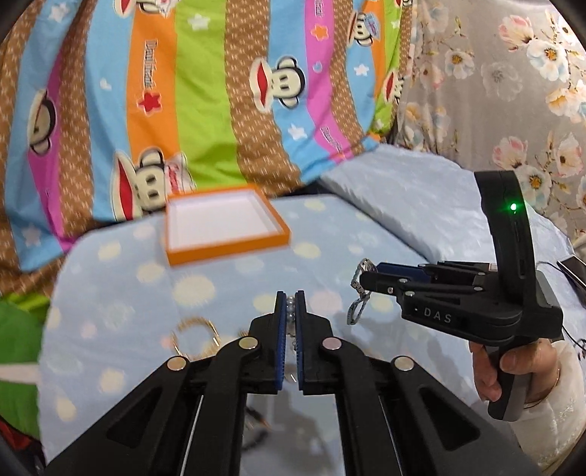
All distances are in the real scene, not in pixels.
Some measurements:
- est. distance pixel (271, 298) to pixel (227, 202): 27.6 cm
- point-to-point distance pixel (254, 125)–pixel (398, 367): 65.4 cm
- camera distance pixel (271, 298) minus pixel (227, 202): -19.3 cm
